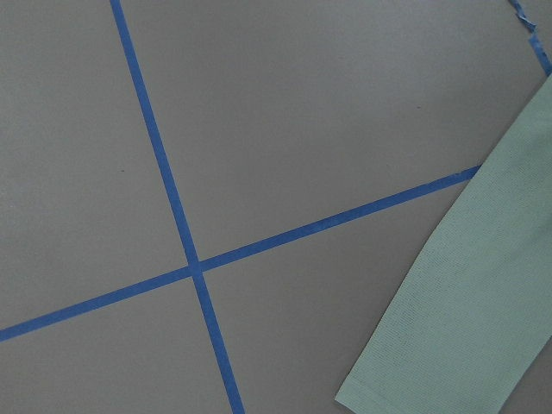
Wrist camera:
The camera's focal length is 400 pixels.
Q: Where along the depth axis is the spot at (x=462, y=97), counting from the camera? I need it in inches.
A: 15.7 inches
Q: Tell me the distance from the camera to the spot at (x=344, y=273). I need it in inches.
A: 14.4 inches
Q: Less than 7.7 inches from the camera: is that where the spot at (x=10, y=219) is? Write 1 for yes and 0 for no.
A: 0
